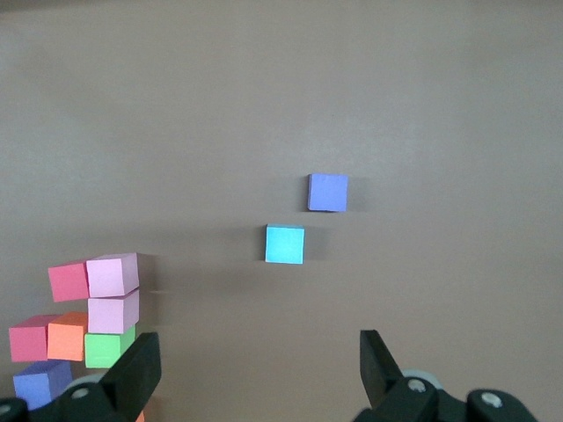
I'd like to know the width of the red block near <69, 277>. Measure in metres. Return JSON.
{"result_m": 0.061}
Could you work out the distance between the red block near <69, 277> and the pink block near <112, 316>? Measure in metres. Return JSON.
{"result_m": 0.096}
